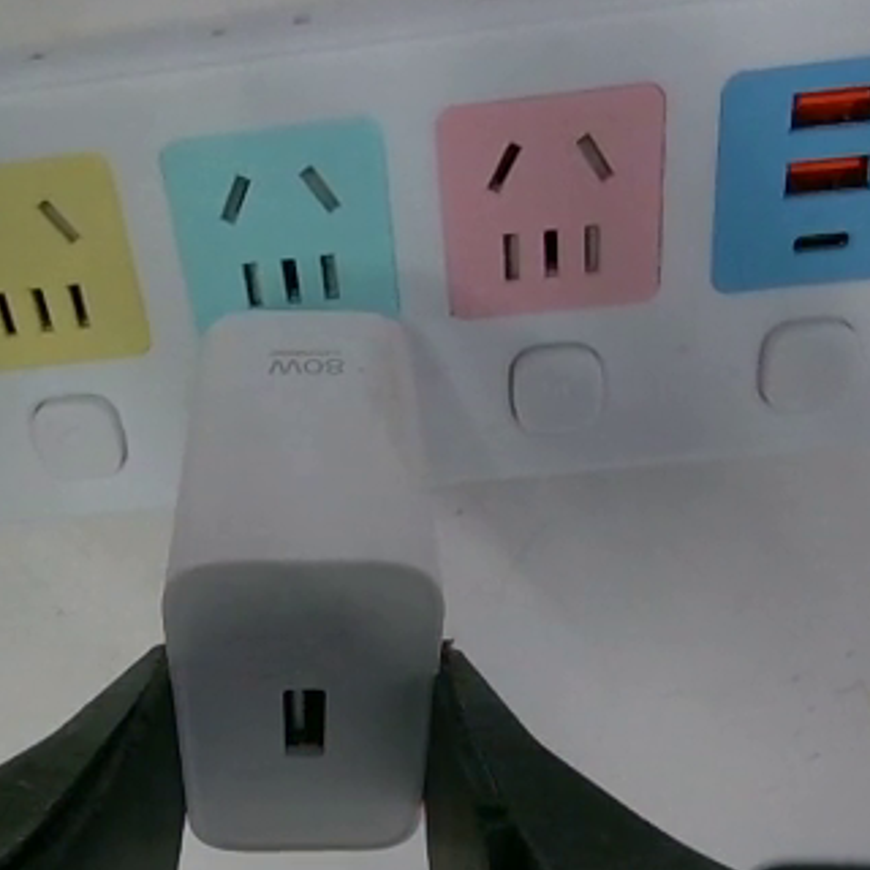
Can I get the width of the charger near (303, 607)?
3.0 cm
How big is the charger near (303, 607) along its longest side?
7.4 cm
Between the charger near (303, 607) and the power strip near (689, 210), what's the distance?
9.3 cm
